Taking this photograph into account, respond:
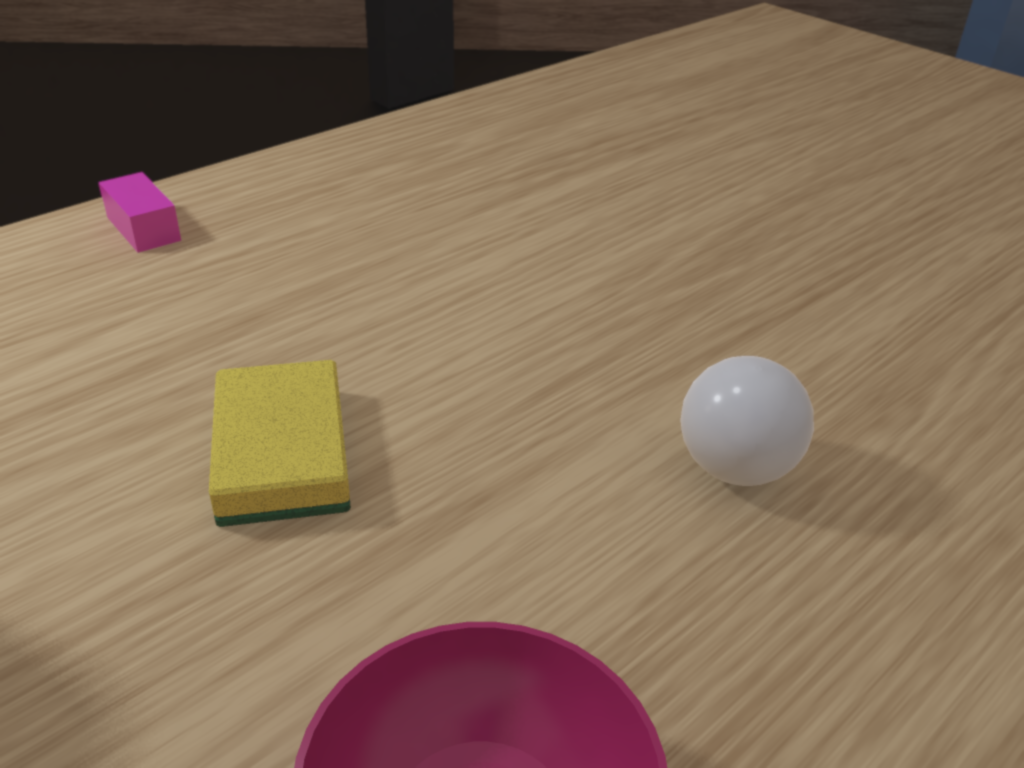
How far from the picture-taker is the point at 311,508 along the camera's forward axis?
18.81 inches

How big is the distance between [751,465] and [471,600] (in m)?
0.151

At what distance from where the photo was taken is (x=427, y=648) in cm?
37.9

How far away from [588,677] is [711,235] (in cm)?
43.8

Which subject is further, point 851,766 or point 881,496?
point 881,496

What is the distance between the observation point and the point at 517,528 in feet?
1.574

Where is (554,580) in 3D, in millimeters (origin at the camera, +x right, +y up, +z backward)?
(20, -92, -454)

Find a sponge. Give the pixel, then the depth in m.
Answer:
(277,444), 0.487 m

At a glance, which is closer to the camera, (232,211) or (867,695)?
(867,695)

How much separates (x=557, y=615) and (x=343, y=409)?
184mm

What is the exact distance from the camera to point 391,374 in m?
0.577

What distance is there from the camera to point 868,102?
3.145 feet

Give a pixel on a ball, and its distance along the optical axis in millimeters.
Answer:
[747, 420], 468 millimeters

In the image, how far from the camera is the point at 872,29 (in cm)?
299.0

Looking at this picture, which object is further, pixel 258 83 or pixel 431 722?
pixel 258 83

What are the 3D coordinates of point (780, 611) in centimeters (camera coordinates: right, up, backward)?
(12.3, -10.4, -44.4)

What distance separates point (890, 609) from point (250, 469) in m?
0.309

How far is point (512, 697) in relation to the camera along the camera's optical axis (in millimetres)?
384

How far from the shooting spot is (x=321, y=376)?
0.533m
